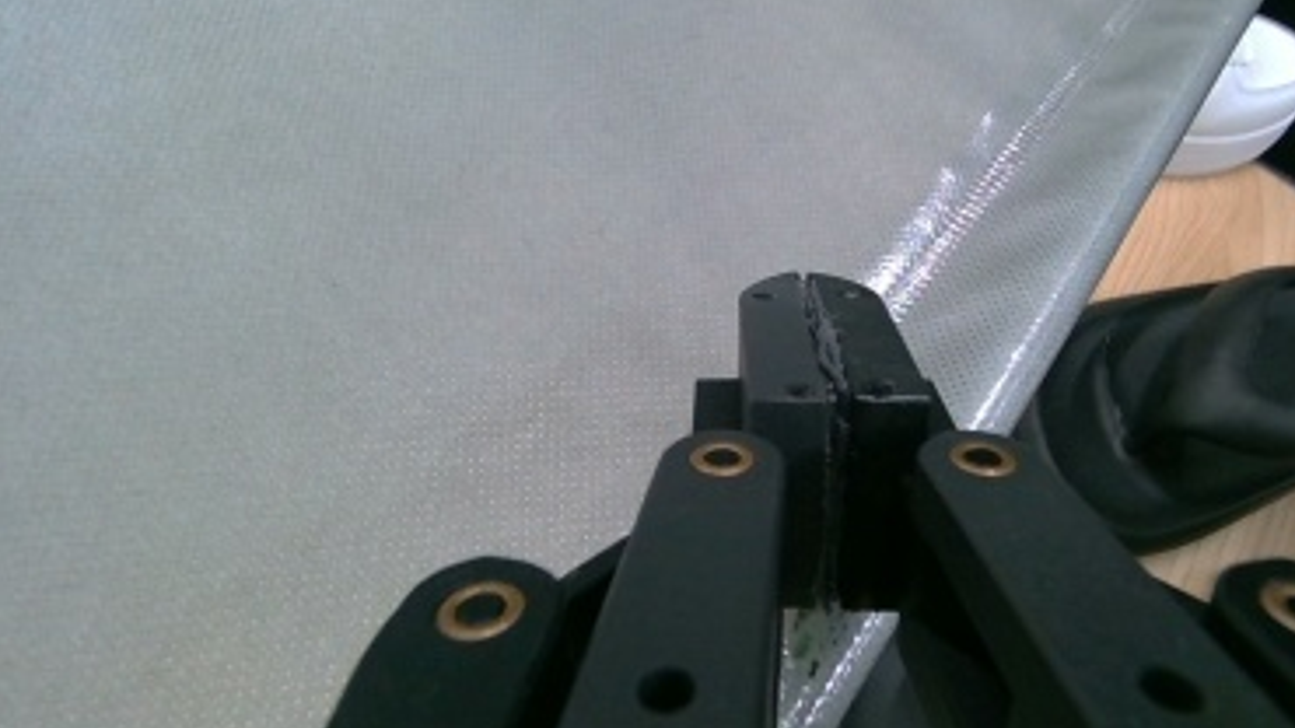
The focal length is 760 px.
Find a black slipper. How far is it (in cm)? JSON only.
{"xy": [1226, 386], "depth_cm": 31.0}
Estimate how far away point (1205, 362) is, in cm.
31.8
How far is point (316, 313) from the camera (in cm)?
10.7
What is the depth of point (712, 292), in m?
0.121
